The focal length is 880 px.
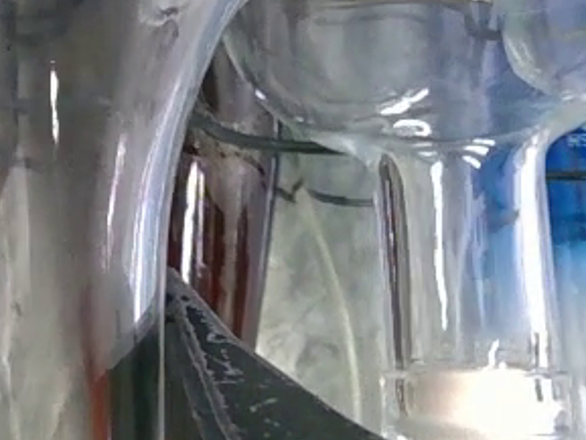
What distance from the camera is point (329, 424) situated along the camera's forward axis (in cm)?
8.6

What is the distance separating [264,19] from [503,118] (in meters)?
0.05

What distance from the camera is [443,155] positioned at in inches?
6.85

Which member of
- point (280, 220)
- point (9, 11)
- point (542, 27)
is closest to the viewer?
point (9, 11)

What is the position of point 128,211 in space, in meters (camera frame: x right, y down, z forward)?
(-0.023, -0.001, 0.122)

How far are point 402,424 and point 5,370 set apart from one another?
0.08 metres

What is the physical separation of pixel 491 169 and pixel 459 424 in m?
0.05

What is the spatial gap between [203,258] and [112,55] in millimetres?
132

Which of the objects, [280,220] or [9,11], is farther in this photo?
[280,220]

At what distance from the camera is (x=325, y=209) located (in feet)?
1.20

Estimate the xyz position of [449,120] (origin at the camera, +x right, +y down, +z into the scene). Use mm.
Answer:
(27, -18, 171)

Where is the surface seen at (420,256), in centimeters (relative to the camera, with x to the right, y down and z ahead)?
(2.3, 0.7, 17.7)

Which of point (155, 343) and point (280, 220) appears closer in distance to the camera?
point (155, 343)

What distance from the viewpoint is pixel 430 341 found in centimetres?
17.4

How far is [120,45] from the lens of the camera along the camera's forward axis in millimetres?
118

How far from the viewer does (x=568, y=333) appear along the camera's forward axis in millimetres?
380

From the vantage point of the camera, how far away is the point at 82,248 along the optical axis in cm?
11.9

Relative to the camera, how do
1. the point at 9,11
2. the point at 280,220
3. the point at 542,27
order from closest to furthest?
the point at 9,11, the point at 542,27, the point at 280,220

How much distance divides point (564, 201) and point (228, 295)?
18.5 cm

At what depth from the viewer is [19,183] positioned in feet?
0.38

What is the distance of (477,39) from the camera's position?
0.17 m

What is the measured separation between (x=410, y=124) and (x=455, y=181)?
0.045 ft
